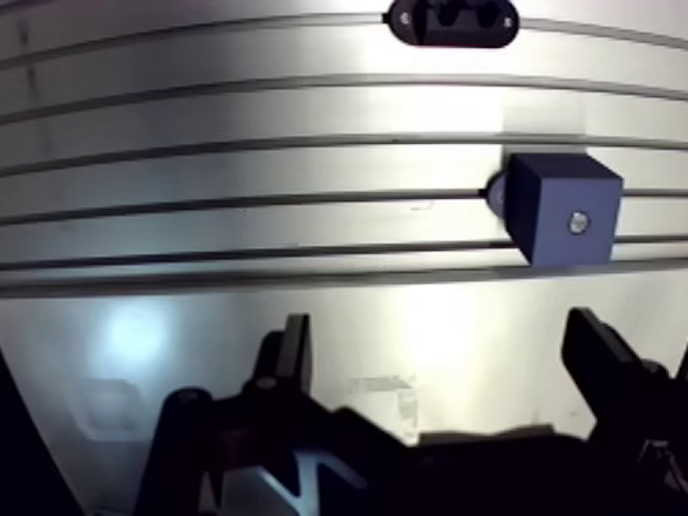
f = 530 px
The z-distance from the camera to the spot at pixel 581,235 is 389 millimeters.
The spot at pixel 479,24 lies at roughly 362 millimeters from the camera.
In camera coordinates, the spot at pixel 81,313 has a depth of 474 millimeters.
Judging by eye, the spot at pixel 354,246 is 473 millimeters from the camera.
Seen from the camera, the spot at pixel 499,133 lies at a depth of 429 millimeters.
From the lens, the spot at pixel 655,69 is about 395 millimeters away.
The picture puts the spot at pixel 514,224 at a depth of 432 millimeters.
